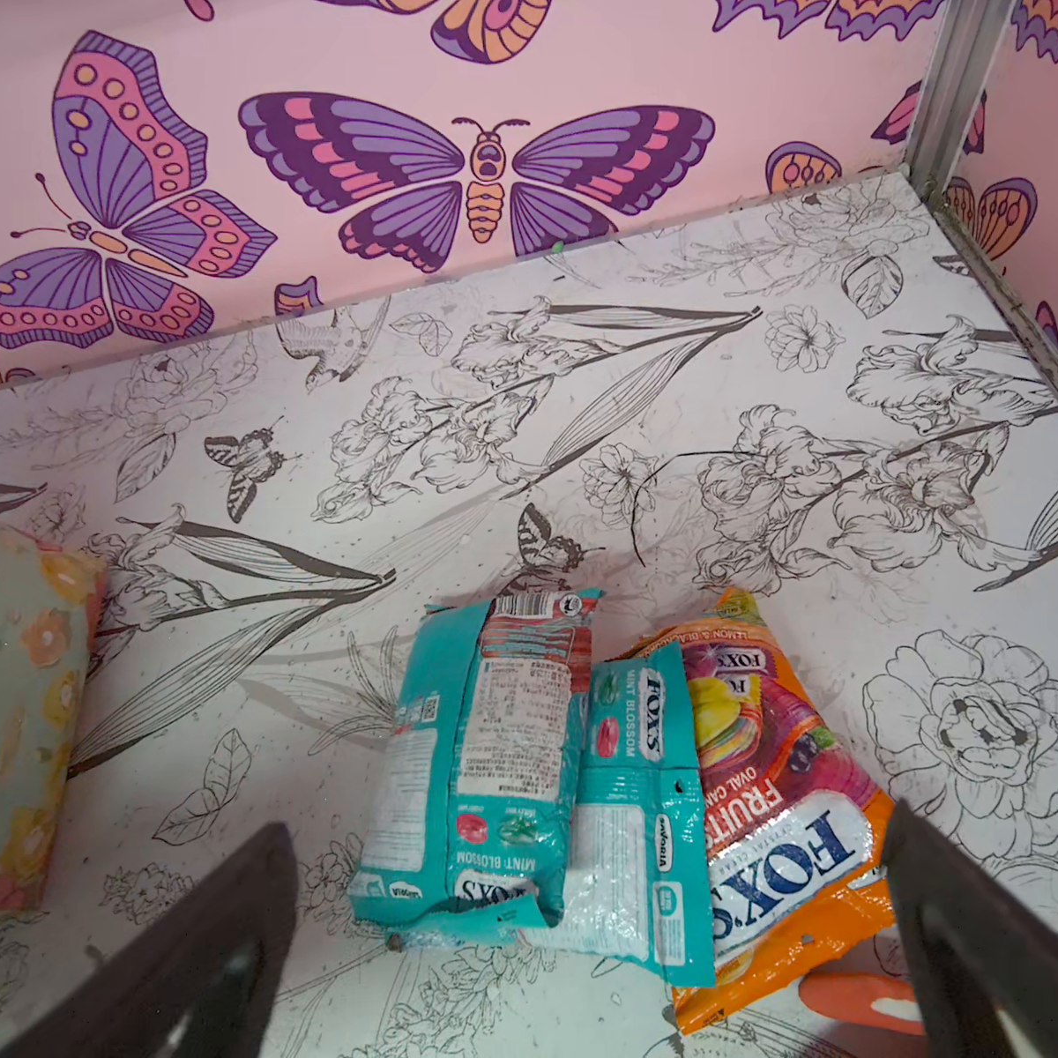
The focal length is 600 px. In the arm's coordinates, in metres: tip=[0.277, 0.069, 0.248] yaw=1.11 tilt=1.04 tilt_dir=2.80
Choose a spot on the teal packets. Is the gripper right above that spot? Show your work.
Teal packets: at (481, 761)
Going straight down, the gripper lands at: (669, 893)
Gap right in the picture ≈ -0.079 m
Gap up in the picture ≈ 0.049 m
Picture right, in the arm's axes = (cos(yaw), sin(yaw)) = (cos(1.11), sin(1.11)) = (0.445, 0.896)
Picture up, in the arm's axes = (-sin(yaw), cos(yaw)) = (-0.896, 0.445)
Move = gap right × picture right + gap up × picture up = -0.079 × (0.445, 0.896) + 0.049 × (-0.896, 0.445) = (-0.079, -0.049) m
New position = tip + move = (0.277, 0.069) + (-0.079, -0.049) = (0.198, 0.020) m
Distance to move = √((-0.079)² + (-0.049)²) = 0.093 m
Lined up (within 0.02 m)? 0.093 ≥ 0.02, so no
